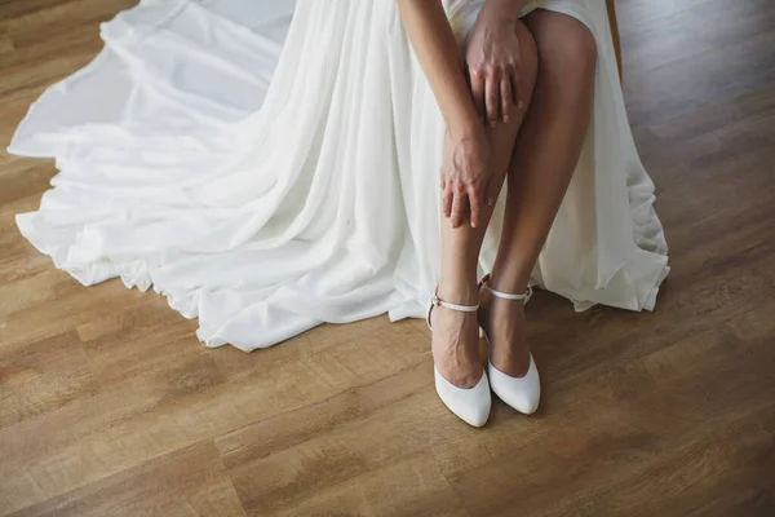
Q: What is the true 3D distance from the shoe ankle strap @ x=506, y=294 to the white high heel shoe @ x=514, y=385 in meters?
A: Roughly 0.14 m
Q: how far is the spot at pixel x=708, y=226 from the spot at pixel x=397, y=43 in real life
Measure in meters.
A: Roughly 0.66 m
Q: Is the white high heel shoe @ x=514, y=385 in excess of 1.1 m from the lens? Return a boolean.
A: True
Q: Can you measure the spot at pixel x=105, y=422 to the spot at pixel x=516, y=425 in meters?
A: Roughly 0.63 m
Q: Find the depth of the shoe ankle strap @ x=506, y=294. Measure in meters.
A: Roughly 2.10 m
